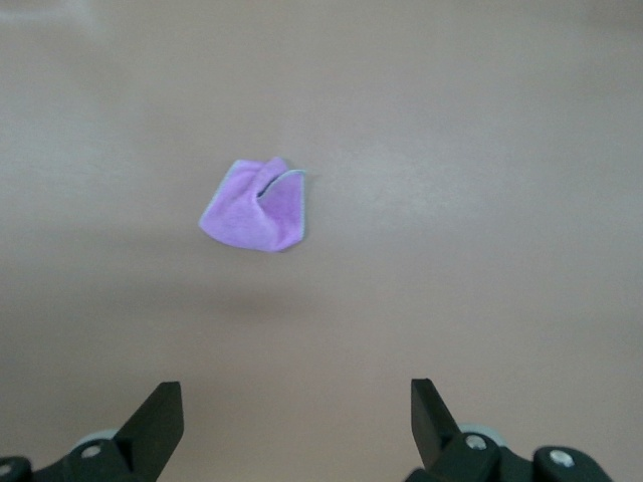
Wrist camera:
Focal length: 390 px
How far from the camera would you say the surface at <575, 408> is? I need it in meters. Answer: 0.620
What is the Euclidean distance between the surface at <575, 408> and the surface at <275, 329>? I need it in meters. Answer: 0.497
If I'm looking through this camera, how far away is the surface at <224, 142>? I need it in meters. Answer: 0.573
